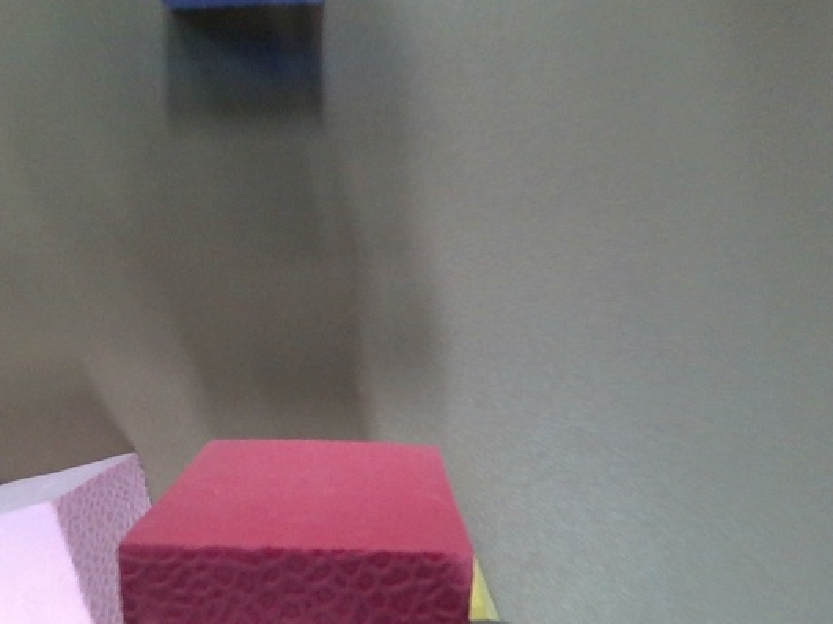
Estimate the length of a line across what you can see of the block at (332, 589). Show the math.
Real size ~ 5.8 cm
Opposite edges: (123, 589), (469, 589)
Size in the image = 469 - 123 = 346 px
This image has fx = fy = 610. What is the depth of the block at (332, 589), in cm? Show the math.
Depth = focal length * real size / size in the image = 610 * 5.8 / 346 = 10.2 cm
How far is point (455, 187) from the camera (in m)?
0.226
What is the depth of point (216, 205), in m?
0.235
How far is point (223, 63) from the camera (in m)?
0.228
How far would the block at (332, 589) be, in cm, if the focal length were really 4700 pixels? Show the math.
Depth = focal length * real size / size in the image = 4700 * 5.8 / 346 = 78.8 cm
